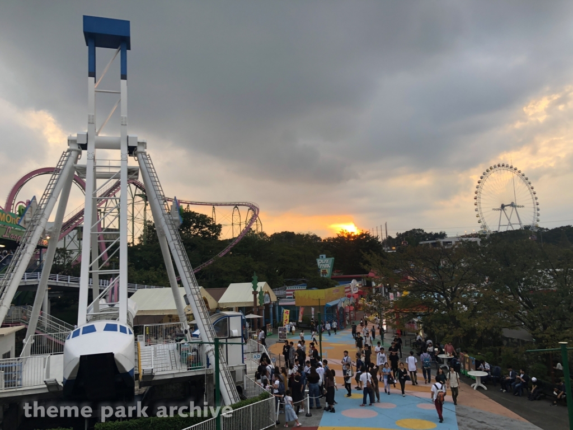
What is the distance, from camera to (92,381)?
1098 centimetres

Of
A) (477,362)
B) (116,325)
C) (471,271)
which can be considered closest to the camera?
(116,325)

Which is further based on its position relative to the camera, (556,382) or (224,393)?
(556,382)

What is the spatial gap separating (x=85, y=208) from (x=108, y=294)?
8081mm

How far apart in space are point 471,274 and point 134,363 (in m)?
17.9

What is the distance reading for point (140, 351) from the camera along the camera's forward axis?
43.6 feet

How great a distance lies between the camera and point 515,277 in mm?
19406

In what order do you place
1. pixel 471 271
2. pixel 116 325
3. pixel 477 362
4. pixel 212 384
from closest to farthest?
pixel 116 325 → pixel 212 384 → pixel 477 362 → pixel 471 271

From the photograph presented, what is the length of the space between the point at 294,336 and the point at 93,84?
22809 mm

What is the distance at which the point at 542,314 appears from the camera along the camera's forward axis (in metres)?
17.5

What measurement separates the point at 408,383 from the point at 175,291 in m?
10.4

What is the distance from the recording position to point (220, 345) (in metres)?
15.4

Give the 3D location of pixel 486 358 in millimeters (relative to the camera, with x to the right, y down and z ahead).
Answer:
(8804, 6292, 18297)

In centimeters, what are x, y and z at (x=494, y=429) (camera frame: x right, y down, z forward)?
(592, 609, 1184)

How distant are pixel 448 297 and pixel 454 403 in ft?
29.2

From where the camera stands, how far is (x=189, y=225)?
62.3 m

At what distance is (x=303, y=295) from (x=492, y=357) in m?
20.1

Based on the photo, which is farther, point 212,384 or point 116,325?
point 212,384

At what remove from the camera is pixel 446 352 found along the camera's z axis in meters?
18.4

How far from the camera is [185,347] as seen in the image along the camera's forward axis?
52.0 feet

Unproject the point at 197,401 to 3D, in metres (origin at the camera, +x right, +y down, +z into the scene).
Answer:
(-3.34, 6.97, 15.57)

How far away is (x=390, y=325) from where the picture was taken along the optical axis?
22812 millimetres
